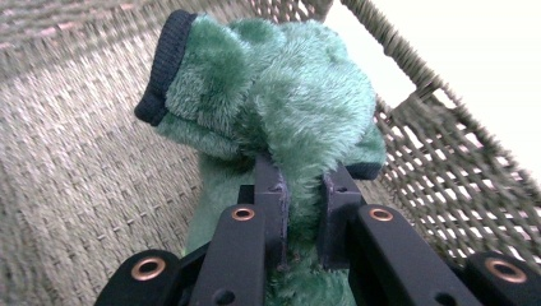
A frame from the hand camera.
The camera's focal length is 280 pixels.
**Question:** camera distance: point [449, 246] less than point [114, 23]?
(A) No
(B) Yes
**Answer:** (B) Yes

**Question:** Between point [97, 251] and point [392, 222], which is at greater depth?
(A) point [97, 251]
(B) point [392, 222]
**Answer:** (A) point [97, 251]

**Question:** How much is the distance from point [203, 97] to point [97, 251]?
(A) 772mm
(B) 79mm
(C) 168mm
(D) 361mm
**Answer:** (C) 168mm

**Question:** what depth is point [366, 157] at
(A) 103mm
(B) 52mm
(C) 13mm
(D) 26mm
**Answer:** (A) 103mm

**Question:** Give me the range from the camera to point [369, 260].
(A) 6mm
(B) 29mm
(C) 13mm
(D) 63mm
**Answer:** (D) 63mm

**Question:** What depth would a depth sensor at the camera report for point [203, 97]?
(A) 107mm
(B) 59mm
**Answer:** (A) 107mm

